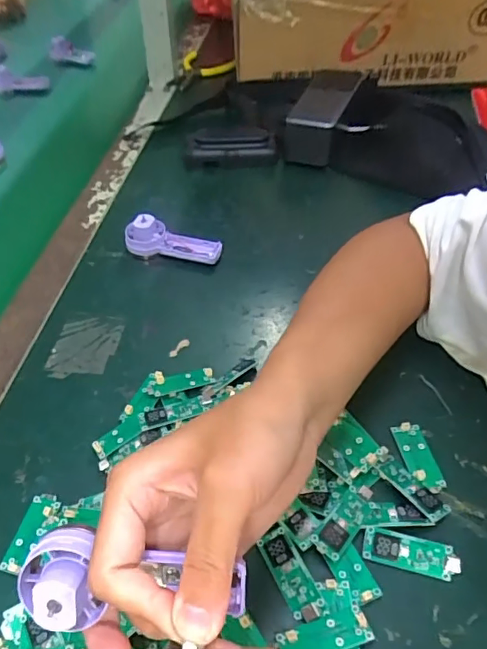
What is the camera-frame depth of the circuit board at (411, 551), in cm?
29.1
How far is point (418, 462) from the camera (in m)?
0.329
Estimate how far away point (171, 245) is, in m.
0.463
